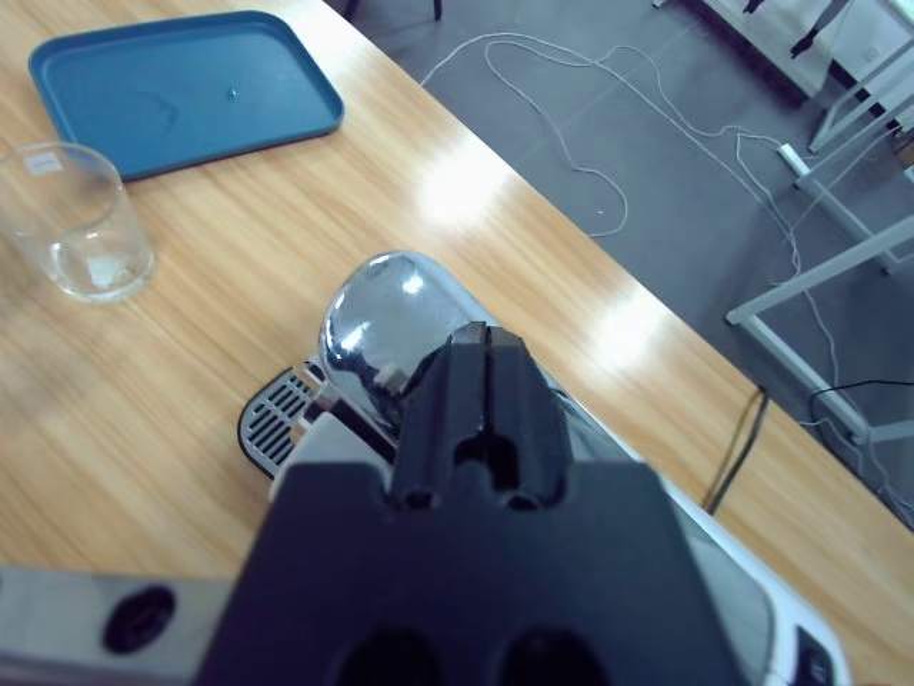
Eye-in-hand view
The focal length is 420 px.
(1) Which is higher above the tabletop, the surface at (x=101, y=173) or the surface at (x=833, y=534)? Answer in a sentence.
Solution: Of the surface at (x=101, y=173) and the surface at (x=833, y=534), the surface at (x=101, y=173) is higher.
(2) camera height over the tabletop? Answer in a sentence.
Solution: The camera is 33.2 cm above the tabletop.
